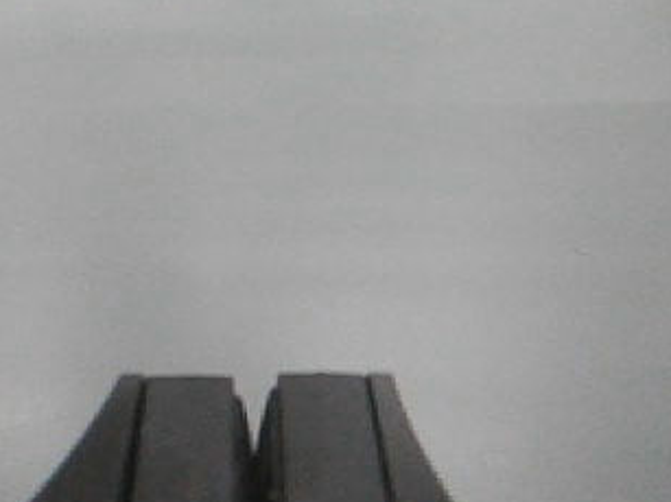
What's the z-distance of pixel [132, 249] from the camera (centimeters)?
185.9 centimeters.
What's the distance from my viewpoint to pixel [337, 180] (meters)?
2.065 meters.
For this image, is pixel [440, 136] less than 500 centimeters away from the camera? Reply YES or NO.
YES.
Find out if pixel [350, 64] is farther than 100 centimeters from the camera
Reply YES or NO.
YES.
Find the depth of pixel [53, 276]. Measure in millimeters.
1786 millimeters.
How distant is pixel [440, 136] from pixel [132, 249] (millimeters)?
711 millimeters.
